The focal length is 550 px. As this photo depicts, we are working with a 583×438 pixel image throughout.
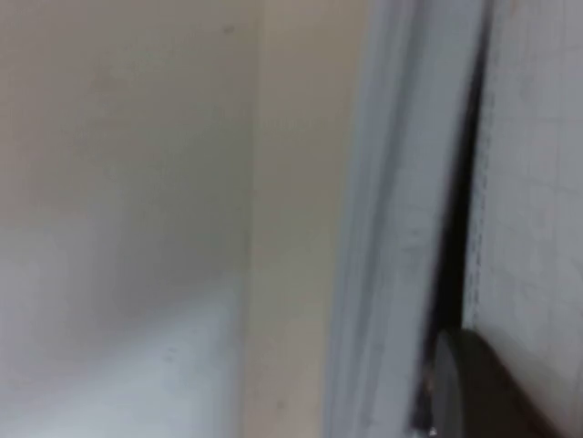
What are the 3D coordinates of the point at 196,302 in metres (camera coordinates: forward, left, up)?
(0.163, 0.027, -0.023)

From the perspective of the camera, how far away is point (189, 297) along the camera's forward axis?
0.522ft

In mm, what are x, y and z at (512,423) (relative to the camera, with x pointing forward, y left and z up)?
(75, -30, -27)

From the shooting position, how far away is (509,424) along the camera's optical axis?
0.075m

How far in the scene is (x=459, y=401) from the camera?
0.274 feet

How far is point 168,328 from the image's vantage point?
154 millimetres

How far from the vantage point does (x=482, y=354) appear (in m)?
0.096

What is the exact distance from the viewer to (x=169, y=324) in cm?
15.3

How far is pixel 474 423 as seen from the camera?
7.5 cm

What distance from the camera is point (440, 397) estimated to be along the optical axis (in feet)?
0.351

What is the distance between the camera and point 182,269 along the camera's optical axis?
155 mm

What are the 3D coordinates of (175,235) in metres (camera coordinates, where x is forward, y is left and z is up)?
(0.150, 0.031, -0.003)
